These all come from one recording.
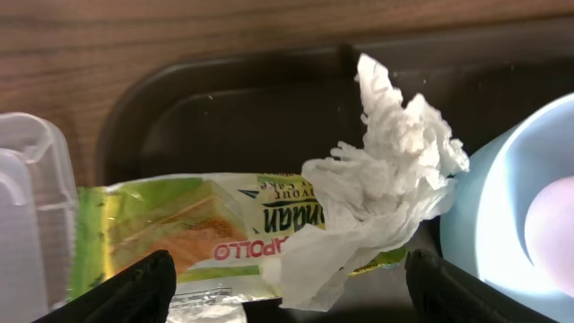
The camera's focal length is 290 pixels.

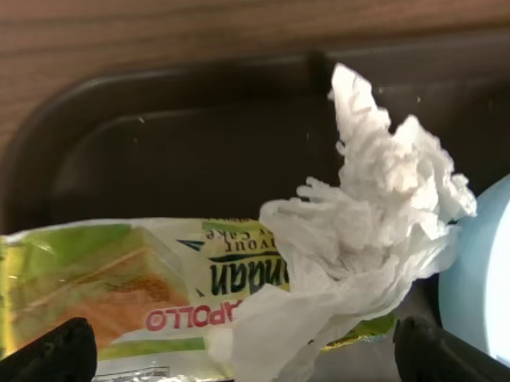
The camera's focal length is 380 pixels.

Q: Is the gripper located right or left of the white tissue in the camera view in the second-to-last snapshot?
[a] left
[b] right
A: [a] left
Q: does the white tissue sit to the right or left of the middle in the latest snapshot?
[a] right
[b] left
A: [a] right
